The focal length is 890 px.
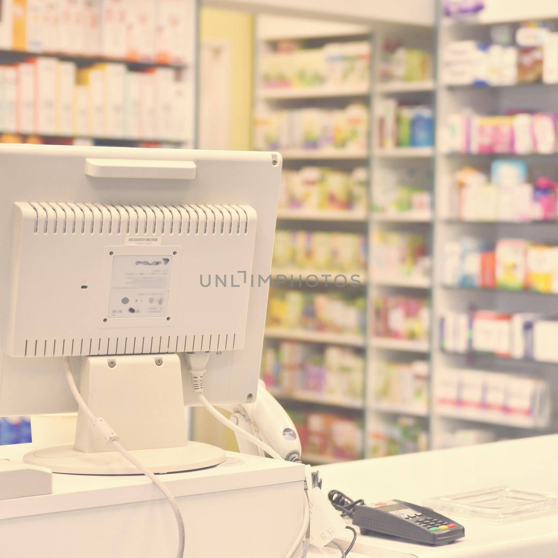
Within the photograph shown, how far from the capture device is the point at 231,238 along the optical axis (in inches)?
50.5

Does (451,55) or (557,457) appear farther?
(451,55)

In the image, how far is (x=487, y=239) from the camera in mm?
4562

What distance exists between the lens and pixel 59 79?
11.9 feet

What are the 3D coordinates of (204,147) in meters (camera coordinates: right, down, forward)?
(-0.47, -0.83, 5.60)

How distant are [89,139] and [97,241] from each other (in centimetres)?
268

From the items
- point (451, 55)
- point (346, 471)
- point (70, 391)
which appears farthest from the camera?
point (451, 55)

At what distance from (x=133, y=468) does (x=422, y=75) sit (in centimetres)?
388

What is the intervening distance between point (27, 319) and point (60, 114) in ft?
8.56

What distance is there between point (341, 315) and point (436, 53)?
1.49 m

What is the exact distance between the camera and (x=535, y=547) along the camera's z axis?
1333 millimetres

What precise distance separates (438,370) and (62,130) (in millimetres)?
2225

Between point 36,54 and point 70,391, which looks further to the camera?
point 36,54

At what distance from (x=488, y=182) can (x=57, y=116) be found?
217 centimetres

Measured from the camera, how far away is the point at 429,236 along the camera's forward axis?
185 inches

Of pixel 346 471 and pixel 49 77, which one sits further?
pixel 49 77

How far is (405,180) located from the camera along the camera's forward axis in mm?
4777

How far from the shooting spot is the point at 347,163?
517 centimetres

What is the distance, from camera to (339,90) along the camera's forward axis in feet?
16.0

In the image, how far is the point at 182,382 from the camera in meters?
1.32

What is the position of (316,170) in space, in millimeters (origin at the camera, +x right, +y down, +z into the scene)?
(214, -613, 5027)

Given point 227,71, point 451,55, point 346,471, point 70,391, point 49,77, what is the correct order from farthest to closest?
1. point 227,71
2. point 451,55
3. point 49,77
4. point 346,471
5. point 70,391

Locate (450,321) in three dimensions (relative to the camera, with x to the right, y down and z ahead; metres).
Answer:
(0.87, 0.22, 4.50)
